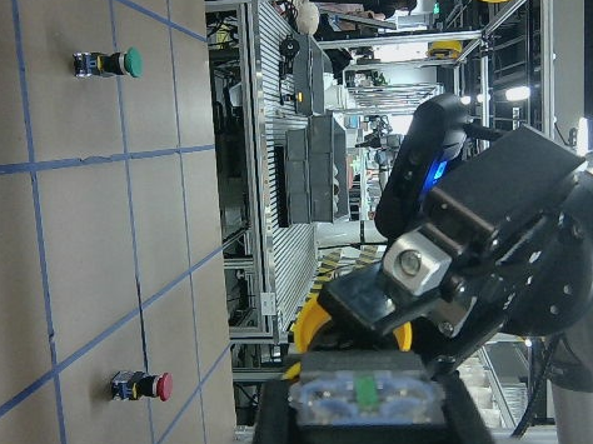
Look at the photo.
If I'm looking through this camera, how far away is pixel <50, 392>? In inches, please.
Pixel <50, 392> has a depth from the camera of 27.1 inches.
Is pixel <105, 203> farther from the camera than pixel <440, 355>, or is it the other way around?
Between pixel <105, 203> and pixel <440, 355>, the greater distance from the camera belongs to pixel <105, 203>.
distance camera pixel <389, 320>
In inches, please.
From the viewpoint of this photo, pixel <389, 320> is 7.3 inches away.
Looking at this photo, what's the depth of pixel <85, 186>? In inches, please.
As far as I can tell, pixel <85, 186> is 30.6 inches from the camera.
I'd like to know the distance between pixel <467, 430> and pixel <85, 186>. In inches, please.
The distance from pixel <467, 430> to pixel <85, 186> is 28.7 inches.
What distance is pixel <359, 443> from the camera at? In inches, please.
The z-distance from the camera to pixel <359, 443> is 5.1 inches.
